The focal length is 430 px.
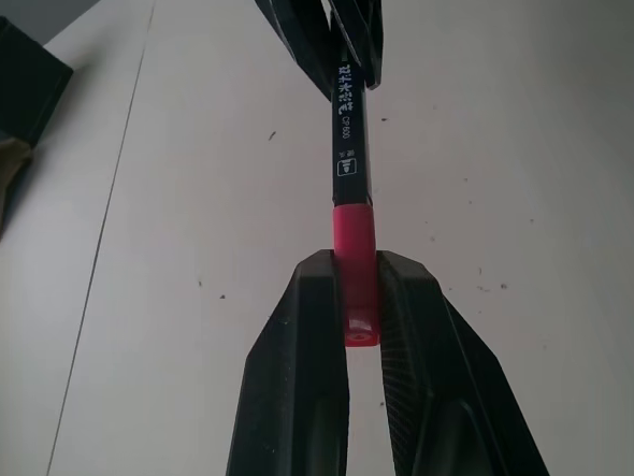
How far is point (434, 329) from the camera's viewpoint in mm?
67

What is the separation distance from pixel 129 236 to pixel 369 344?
0.680ft

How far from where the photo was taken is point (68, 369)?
0.750 ft

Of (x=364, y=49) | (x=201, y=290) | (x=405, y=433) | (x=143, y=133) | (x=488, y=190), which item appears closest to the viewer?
(x=405, y=433)

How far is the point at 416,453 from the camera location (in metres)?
0.063

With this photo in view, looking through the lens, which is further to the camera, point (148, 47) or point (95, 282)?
point (148, 47)

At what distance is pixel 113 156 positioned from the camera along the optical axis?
318mm

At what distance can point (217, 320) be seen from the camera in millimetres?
191

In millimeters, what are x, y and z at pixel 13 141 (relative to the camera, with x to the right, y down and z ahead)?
(-282, -90, 385)

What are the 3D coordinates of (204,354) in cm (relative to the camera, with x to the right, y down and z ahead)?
(-4.9, 5.1, 18.6)

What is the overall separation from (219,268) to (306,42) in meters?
0.120

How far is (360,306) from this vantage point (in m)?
0.091

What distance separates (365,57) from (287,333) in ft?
0.282

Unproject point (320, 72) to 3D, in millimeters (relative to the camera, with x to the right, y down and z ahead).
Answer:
(1, -48, 123)

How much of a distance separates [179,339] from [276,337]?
0.145 meters

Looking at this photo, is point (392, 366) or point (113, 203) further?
point (113, 203)

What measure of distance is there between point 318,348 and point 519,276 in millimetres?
99

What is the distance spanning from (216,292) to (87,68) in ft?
1.241

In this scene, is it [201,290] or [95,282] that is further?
[95,282]

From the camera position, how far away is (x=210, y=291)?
202mm

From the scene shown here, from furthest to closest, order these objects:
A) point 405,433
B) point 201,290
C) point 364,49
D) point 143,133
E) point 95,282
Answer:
1. point 143,133
2. point 95,282
3. point 201,290
4. point 364,49
5. point 405,433

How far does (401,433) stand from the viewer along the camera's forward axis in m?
0.070

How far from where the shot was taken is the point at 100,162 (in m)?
0.323
